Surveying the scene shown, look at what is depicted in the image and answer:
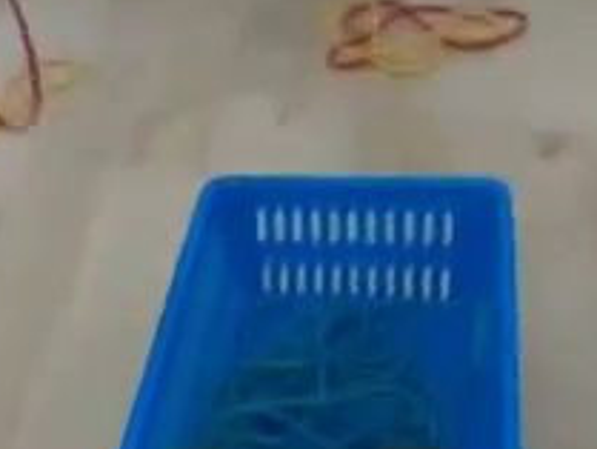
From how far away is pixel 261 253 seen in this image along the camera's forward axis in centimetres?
36.7

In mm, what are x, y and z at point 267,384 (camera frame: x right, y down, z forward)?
(-12, 60, 342)

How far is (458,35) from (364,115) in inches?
3.28

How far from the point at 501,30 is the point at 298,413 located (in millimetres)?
278

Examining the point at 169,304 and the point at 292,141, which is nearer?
the point at 169,304

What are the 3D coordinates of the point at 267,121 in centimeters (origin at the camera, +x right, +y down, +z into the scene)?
(-1.7, -5.1, 48.2)

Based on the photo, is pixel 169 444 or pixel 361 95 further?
pixel 361 95

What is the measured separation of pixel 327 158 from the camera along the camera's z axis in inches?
17.88

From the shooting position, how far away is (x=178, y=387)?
0.300 m

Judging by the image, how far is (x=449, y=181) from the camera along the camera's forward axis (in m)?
0.342

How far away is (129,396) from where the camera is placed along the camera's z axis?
1.160 feet

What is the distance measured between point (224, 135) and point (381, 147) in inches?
3.16

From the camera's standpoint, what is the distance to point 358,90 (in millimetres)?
495

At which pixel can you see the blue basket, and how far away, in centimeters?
(347, 361), 34.8 centimeters

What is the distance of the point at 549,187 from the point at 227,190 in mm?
154

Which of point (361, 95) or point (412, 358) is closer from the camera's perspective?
point (412, 358)

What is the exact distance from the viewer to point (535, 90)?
1.574 ft

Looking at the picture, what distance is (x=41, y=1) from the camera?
1.981 feet
